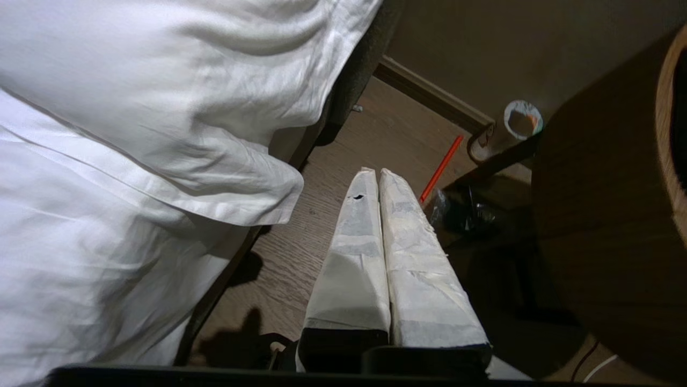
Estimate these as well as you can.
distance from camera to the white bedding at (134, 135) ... 21.4 centimetres
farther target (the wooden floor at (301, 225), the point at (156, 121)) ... the wooden floor at (301, 225)
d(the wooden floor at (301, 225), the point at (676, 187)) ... 65.5 centimetres
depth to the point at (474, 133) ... 95.4 centimetres
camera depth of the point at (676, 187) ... 27.2 centimetres
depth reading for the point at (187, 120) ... 21.4 centimetres
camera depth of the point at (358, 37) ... 33.5 centimetres
